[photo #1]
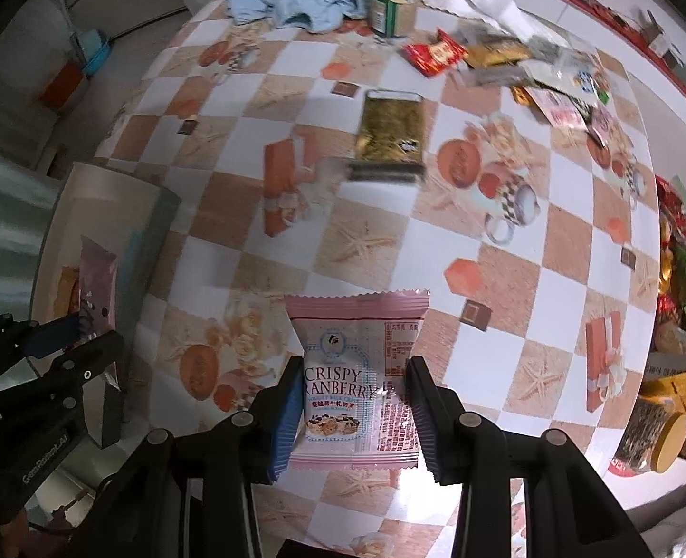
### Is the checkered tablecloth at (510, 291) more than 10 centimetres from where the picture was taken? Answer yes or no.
Yes.

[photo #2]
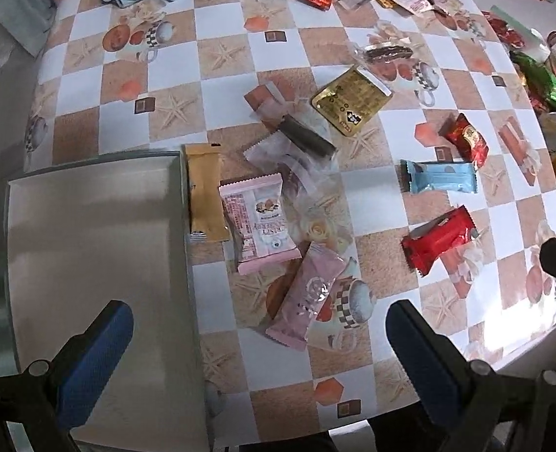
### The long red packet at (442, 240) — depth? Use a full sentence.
Seen from the camera, the long red packet at (442, 240) lies at a depth of 28.6 centimetres.

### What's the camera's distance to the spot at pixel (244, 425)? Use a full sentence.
Relative to the camera, the spot at pixel (244, 425) sits at a depth of 26.1 centimetres.

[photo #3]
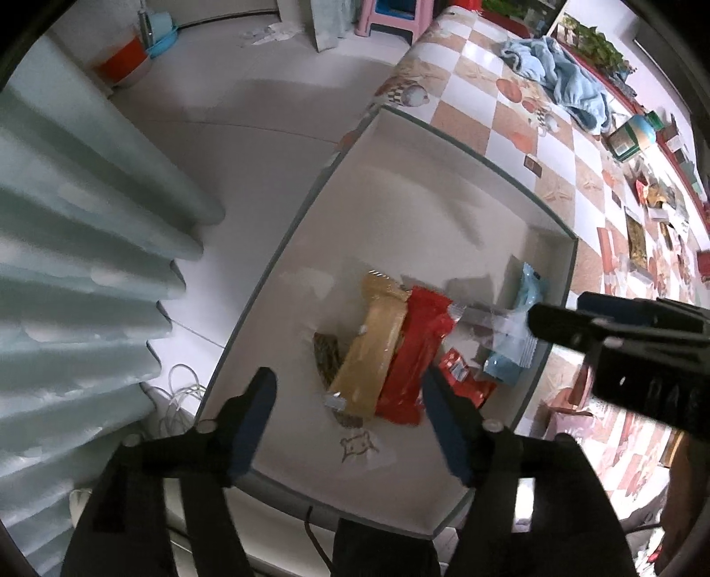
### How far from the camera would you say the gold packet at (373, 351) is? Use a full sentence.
The distance from the camera to the gold packet at (373, 351) is 17.5 centimetres.

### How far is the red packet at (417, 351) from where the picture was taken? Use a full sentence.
The z-distance from the camera to the red packet at (417, 351) is 18.0 centimetres.

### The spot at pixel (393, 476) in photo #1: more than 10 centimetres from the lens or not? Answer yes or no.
Yes.

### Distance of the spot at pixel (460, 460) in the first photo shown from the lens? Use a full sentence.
Measured from the camera, the spot at pixel (460, 460) in the first photo shown is 6.0 centimetres away.

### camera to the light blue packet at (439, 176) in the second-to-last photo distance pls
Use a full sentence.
From the lens, the light blue packet at (439, 176) in the second-to-last photo is about 29.7 centimetres away.

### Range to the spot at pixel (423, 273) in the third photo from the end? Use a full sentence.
The distance between the lens and the spot at pixel (423, 273) in the third photo from the end is 23.1 centimetres.

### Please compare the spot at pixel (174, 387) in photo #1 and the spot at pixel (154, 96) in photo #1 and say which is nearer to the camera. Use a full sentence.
Measured from the camera, the closer of the spot at pixel (174, 387) in photo #1 and the spot at pixel (154, 96) in photo #1 is the spot at pixel (174, 387) in photo #1.

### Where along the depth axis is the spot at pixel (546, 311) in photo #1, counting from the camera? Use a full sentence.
The range from the camera to the spot at pixel (546, 311) in photo #1 is 21.7 centimetres.

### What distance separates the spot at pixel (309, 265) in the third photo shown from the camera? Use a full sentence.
The depth at the spot at pixel (309, 265) in the third photo shown is 20.1 centimetres.

